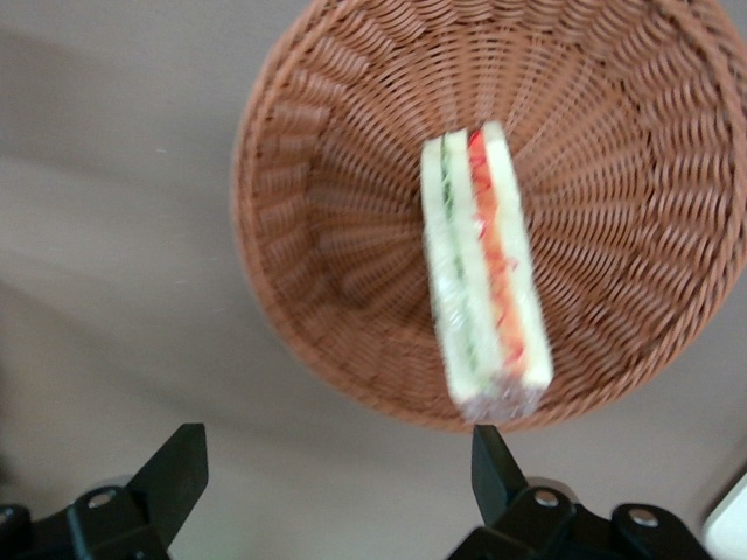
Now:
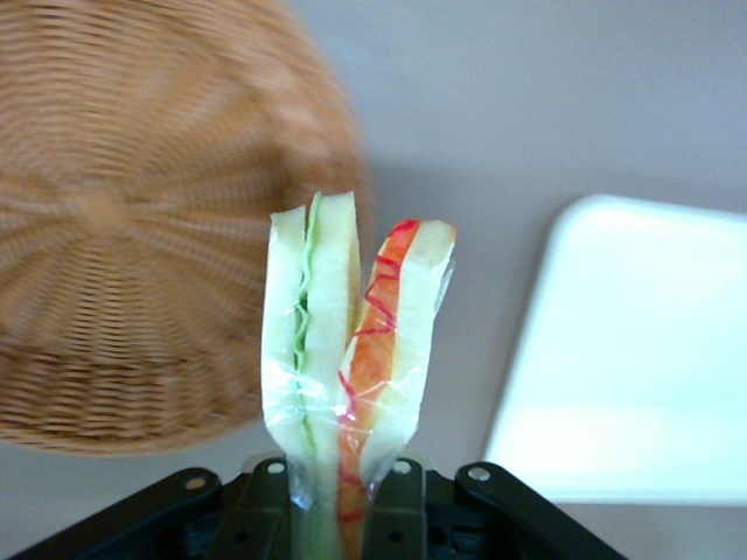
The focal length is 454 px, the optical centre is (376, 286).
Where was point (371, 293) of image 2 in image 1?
moved
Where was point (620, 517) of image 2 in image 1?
out of view
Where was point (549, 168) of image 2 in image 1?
out of view
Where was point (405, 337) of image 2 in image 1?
moved
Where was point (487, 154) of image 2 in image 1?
out of view
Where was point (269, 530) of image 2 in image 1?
on the gripper
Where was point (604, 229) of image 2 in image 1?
out of view
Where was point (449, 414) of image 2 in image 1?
[692, 457]
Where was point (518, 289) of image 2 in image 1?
out of view
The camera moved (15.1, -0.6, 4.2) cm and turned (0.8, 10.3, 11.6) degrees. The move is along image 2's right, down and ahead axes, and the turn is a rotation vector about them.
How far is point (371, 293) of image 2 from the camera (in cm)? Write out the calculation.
In image 1: it moved, so can't triangulate
Depth ≈ 11.9 cm
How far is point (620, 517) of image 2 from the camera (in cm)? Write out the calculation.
In image 1: out of view, so can't triangulate
Depth ≈ 43.4 cm
